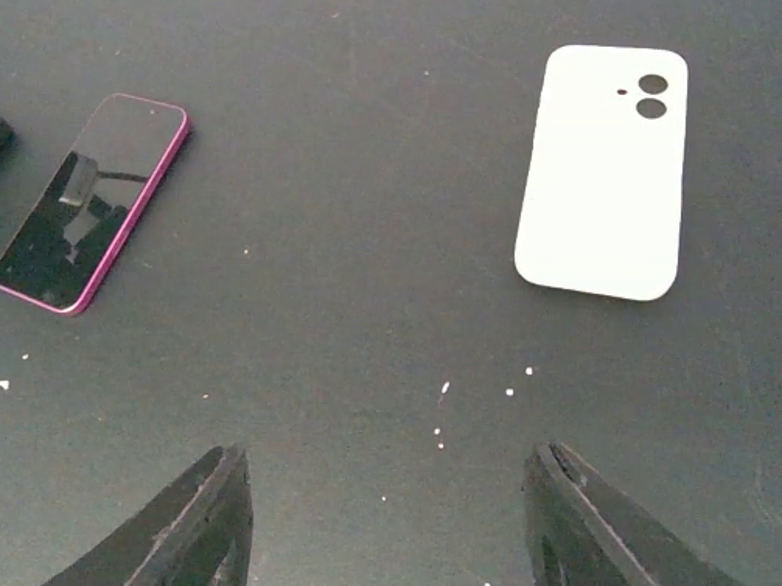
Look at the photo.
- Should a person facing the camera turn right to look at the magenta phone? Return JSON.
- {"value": "yes"}
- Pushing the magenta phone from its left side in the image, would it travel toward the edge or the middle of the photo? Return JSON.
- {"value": "the middle"}
